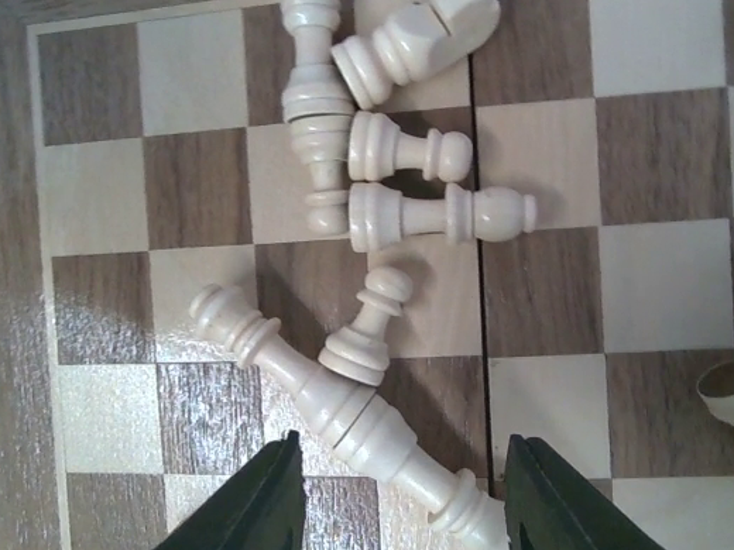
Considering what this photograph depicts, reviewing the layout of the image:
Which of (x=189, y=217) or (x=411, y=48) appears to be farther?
(x=189, y=217)

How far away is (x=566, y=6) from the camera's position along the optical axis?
0.424 feet

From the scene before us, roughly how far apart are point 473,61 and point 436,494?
10.3 cm

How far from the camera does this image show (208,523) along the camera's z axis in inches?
2.51

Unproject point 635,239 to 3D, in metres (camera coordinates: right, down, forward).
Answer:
(0.064, -0.009, 0.128)

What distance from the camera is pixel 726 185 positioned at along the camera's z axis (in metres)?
0.125

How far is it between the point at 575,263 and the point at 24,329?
0.494 feet

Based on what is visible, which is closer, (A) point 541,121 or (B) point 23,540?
(A) point 541,121

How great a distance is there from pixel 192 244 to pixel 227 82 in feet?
0.143

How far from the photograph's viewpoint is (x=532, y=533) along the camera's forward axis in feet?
0.256

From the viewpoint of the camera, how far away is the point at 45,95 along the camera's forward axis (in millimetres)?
155

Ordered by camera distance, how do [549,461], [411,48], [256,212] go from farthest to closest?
[256,212] → [411,48] → [549,461]

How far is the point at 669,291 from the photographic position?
0.417 ft

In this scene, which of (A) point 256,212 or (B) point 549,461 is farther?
(A) point 256,212

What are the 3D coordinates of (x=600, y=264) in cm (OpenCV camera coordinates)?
(5.6, -0.3, 13.0)

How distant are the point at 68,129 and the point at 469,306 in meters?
0.119

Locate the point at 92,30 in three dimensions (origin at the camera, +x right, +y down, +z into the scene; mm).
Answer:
(-75, -67, 152)

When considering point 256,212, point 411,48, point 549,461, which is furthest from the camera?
point 256,212

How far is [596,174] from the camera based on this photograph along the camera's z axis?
5.09 inches

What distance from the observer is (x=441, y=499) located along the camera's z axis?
0.124 m

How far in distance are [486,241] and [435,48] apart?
0.046 meters

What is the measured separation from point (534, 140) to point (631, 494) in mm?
89

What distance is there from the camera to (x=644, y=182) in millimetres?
127
